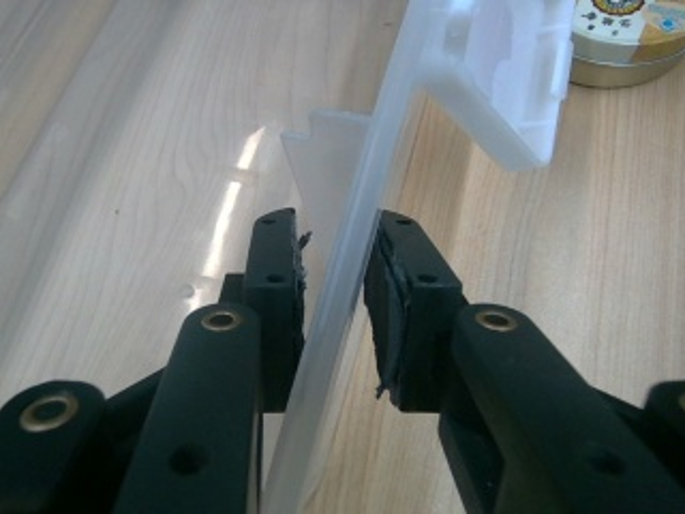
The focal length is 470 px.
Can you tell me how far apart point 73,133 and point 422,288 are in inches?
8.15

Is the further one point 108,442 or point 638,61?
point 638,61

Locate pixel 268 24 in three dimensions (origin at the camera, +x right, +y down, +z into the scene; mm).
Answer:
(-37, -116, 229)

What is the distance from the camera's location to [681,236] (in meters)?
0.175

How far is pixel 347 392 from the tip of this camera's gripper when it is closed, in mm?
68

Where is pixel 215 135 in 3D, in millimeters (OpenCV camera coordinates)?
(-58, -55, 207)

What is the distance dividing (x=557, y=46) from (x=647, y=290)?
88mm

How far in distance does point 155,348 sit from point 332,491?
3.29 inches

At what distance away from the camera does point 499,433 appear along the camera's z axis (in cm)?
6.2

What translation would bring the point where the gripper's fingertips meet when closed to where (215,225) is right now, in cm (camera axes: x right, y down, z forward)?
(-5.3, -1.5, 7.9)

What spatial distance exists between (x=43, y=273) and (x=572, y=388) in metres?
0.202

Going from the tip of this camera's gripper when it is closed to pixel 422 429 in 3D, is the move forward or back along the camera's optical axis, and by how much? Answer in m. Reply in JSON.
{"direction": "forward", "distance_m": 0.045}

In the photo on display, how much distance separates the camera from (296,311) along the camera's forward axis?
0.085 metres

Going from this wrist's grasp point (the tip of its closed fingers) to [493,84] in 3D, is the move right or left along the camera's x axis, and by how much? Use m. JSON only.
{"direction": "right", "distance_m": 0.038}

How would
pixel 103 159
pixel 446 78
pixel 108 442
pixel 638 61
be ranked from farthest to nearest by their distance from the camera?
1. pixel 103 159
2. pixel 638 61
3. pixel 446 78
4. pixel 108 442

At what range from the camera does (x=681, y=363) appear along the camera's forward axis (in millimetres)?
160

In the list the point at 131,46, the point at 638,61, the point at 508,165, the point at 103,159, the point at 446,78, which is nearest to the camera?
the point at 446,78

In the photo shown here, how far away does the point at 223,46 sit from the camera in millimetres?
226

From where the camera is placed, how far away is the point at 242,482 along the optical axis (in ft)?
0.158

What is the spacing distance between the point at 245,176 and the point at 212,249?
3.5 centimetres

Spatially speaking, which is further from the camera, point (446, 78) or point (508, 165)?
point (508, 165)

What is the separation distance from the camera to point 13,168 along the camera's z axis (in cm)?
21.0

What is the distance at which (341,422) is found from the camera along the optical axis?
0.159 metres

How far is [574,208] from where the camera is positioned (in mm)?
182

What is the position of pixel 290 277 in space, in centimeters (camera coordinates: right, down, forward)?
(-1.0, 0.4, 8.4)

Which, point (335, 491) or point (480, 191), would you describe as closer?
point (335, 491)

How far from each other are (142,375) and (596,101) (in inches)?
8.29
